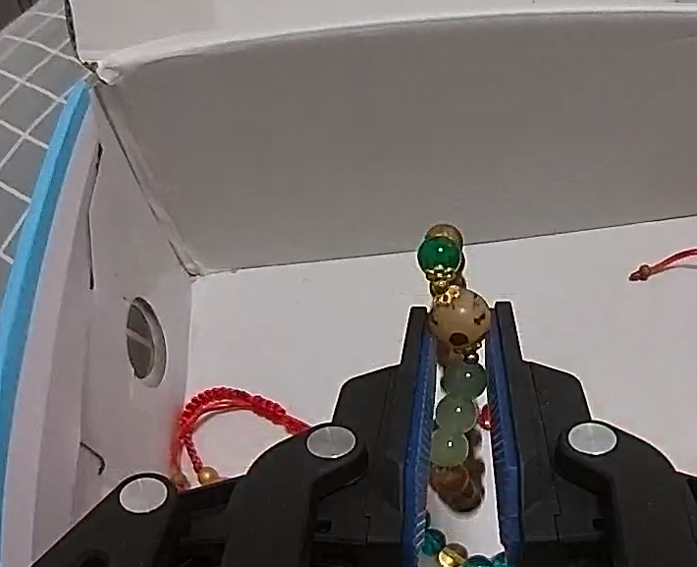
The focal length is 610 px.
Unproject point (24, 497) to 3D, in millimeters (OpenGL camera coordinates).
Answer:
(-78, -53, -123)

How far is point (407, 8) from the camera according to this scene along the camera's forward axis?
378 mm

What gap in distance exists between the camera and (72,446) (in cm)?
15.1

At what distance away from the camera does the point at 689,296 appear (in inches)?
9.57

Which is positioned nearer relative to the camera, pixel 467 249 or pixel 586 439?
pixel 586 439

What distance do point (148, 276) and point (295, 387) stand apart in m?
0.073

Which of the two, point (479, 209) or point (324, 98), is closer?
point (324, 98)

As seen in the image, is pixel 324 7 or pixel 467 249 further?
pixel 324 7

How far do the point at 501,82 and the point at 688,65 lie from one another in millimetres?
76

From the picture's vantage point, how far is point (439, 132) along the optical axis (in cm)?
21.6

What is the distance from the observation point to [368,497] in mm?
75

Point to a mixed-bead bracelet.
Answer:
[459,395]

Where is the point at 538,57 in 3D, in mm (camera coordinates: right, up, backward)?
(64, 77, -188)

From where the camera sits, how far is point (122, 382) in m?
0.194

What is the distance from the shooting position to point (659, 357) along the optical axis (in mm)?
231

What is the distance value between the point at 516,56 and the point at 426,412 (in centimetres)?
14.3

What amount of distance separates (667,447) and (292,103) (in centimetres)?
19.3

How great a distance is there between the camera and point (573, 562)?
6.6 cm
